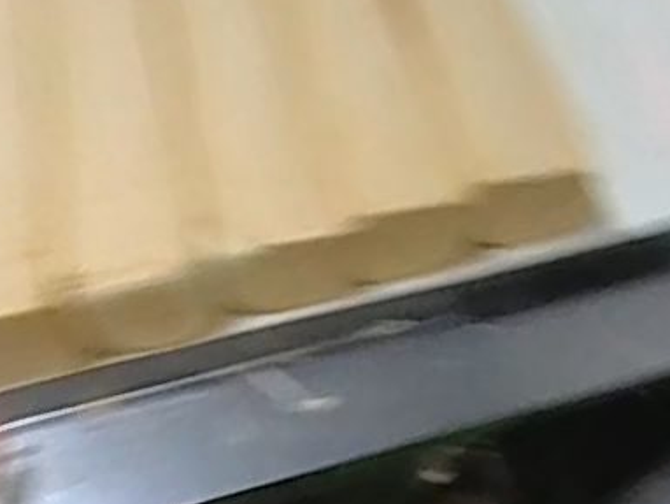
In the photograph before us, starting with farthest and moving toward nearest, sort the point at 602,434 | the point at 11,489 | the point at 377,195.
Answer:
the point at 602,434 → the point at 377,195 → the point at 11,489

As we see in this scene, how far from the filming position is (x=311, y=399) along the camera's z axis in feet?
1.722

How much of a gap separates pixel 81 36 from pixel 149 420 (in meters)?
0.289

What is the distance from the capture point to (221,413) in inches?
20.72

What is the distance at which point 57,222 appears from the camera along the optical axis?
0.569 m

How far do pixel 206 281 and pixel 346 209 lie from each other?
0.084m

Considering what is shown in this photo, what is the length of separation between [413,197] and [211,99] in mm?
152

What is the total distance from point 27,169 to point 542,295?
0.973ft

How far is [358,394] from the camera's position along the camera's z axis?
0.532 meters

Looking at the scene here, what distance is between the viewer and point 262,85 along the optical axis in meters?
0.643

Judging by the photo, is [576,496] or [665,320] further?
[576,496]

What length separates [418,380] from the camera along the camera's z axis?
21.24 inches

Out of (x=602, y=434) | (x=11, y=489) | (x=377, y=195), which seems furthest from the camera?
(x=602, y=434)

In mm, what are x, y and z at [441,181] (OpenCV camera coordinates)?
(60, -39, 572)

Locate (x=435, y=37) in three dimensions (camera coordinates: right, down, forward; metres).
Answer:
(0.066, -0.139, 0.669)

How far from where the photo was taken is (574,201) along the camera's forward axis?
597 millimetres

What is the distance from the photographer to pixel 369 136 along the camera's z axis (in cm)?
60.4

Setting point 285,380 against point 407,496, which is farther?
point 407,496

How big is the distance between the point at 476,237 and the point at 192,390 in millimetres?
182

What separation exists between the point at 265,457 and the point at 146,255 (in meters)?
0.125

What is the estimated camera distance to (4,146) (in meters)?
0.614

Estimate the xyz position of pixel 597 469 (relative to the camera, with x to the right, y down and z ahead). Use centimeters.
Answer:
(17.2, 14.3, 65.2)
